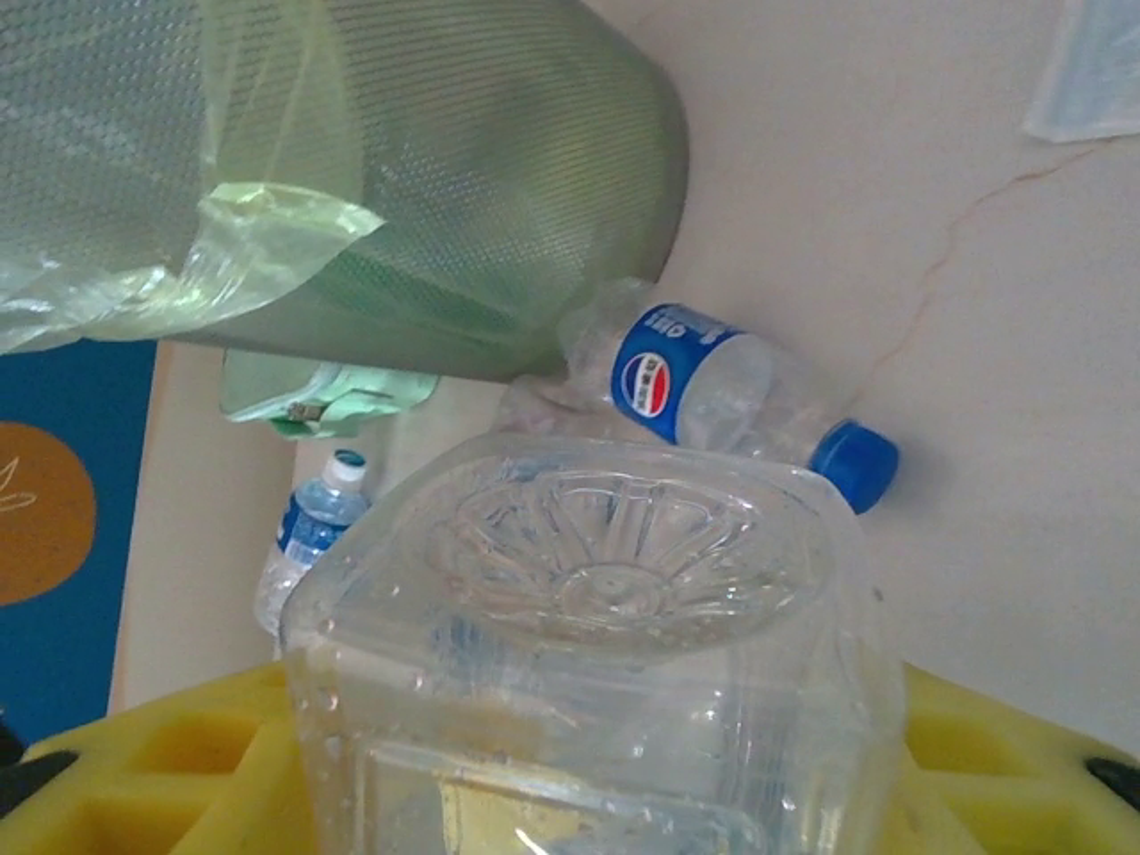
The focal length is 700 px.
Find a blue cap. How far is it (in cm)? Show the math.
Location: (857, 458)
Opposite edges: (829, 434), (886, 488)
Size in the image = sqrt((886 - 829)^2 + (488 - 434)^2) = 79 px
Actual size: about 2.7 cm
Depth = focal length * actual size / size in the image = 700 * 2.7 / 79 = 23.9 cm
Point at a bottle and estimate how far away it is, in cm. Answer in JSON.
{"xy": [326, 503], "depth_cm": 54.5}
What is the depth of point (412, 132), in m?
0.254
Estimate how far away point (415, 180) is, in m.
0.262
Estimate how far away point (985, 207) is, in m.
0.252
